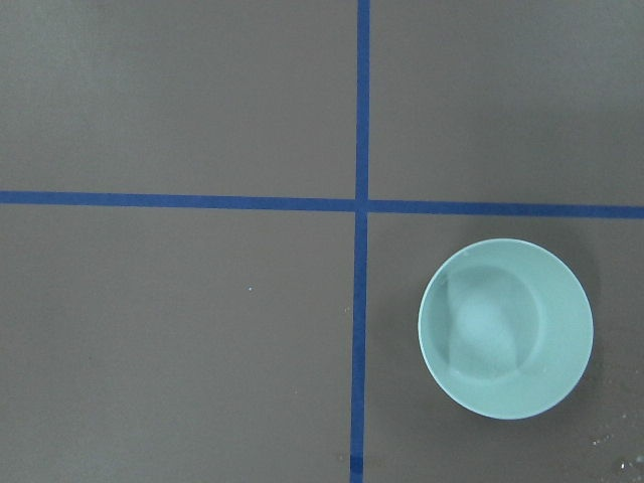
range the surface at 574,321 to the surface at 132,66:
40 centimeters
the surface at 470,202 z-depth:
37 centimeters
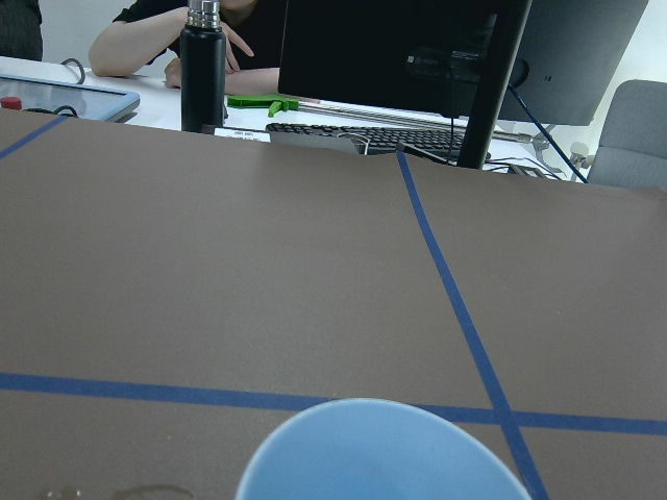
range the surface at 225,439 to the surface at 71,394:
8 centimeters
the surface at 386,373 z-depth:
27 centimeters
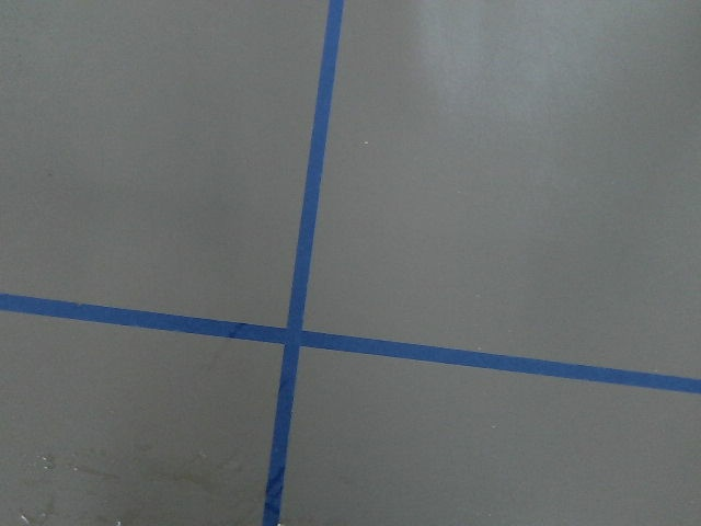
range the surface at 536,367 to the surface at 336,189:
18 centimeters
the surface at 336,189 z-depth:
34 centimeters
